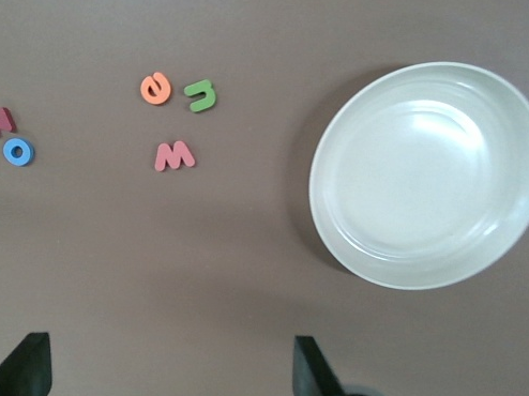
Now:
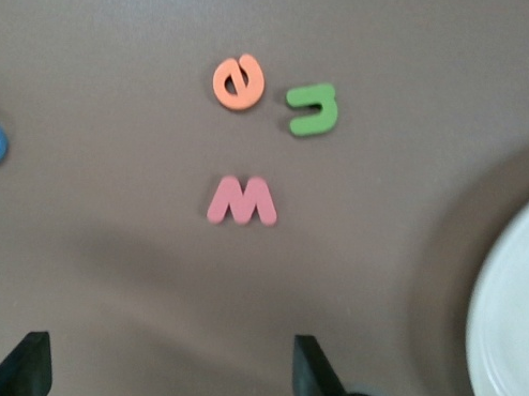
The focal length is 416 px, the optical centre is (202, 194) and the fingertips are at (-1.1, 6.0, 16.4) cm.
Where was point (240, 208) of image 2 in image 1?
[172, 160]
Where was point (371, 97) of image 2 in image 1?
[233, 81]
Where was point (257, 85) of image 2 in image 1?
[166, 88]
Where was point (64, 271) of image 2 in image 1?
[82, 216]
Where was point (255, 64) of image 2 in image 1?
[162, 77]
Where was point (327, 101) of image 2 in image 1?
[207, 89]
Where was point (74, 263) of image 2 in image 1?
[87, 211]
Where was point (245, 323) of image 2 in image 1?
[192, 227]
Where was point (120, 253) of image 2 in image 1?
[111, 199]
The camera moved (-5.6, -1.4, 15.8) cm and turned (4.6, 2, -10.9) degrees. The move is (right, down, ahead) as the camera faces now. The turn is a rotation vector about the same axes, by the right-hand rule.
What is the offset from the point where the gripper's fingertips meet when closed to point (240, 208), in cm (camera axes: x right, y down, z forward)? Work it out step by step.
Match in image 1: (172, 160)
Lens distortion: small
Without the rotation = (172, 160) rotated by (-4.6, -2, 10.9) degrees = (161, 187)
Parallax in x = 161 − 240 = -79 px
Pixels from centre = 161 − 202 = -41 px
Depth = (focal length × move right − pixels from centre × move ahead) / parallax = (416 × (-5.6) − (-41) × 15.8) / (-79) = (-2329.6 − (-647.8)) / (-79) = -1681.8 / (-79) = 21.3 cm
Right of the camera = (x − centre x) × depth / focal length = (240 − 202) × 21.3 / 416 = 1.9 cm
Down from the camera = (y − centre y) × depth / focal length = (208 − 194) × 21.3 / 416 = 0.7 cm
From the fingertips = (right, down, depth) − fingertips = (1.9, 0.7, 21.3) − (-1.1, 6.0, 16.4) = (3.0, -5.3, 4.9) cm
Would the fingertips close on that exact spot? no
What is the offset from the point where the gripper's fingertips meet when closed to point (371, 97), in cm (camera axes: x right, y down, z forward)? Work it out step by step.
Match in image 1: (233, 81)
Lens distortion: small
Without the rotation = (233, 81) rotated by (-4.6, -2, 10.9) degrees = (235, 123)
Parallax in x = 235 − 371 = -136 px
Pixels from centre = 235 − 202 = 33 px
Depth = (focal length × move right − pixels from centre × move ahead) / parallax = (416 × (-5.6) − 33 × 15.8) / (-136) = (-2329.6 − 521.4) / (-136) = -2851 / (-136) = 21.0 cm
Right of the camera = (x − centre x) × depth / focal length = (371 − 202) × 21.0 / 416 = 8.5 cm
Down from the camera = (y − centre y) × depth / focal length = (97 − 194) × 21.0 / 416 = -4.9 cm
From the fingertips = (right, down, depth) − fingertips = (8.5, -4.9, 21.0) − (-1.1, 6.0, 16.4) = (9.6, -10.9, 4.6) cm
Would the fingertips close on that exact spot? no
